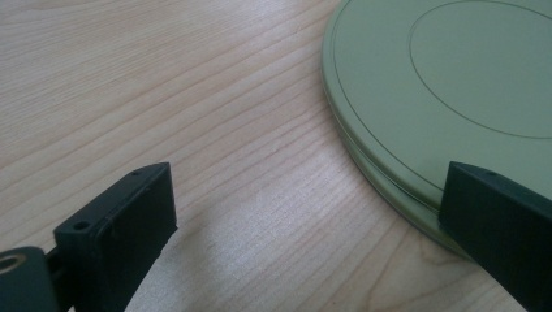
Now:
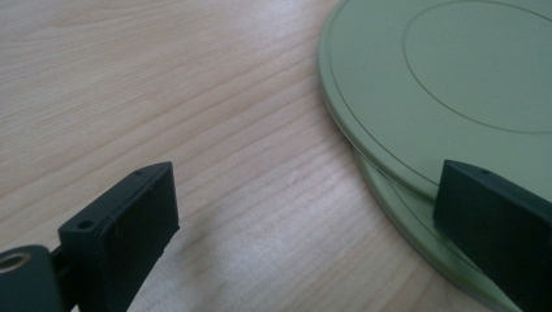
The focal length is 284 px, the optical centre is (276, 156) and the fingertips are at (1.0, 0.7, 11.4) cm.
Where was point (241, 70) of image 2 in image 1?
[224, 49]
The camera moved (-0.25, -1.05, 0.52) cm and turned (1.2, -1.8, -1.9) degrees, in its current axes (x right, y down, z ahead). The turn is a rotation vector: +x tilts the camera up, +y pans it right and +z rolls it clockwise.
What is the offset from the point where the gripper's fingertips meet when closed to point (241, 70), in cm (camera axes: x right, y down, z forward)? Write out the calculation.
In image 1: (224, 49)
Lens distortion: small, but the parallax is too slight for a reliable depth
Depth ≈ 15.0 cm
Right of the camera = (x − centre x) × depth / focal length = (241 − 276) × 15.0 / 284 = -1.8 cm
Down from the camera = (y − centre y) × depth / focal length = (70 − 156) × 15.0 / 284 = -4.5 cm
From the fingertips = (right, down, depth) − fingertips = (-1.8, -4.5, 15.0) − (1.0, 0.7, 11.4) = (-2.8, -5.2, 3.6) cm
Would closing now pinch that exact spot? no
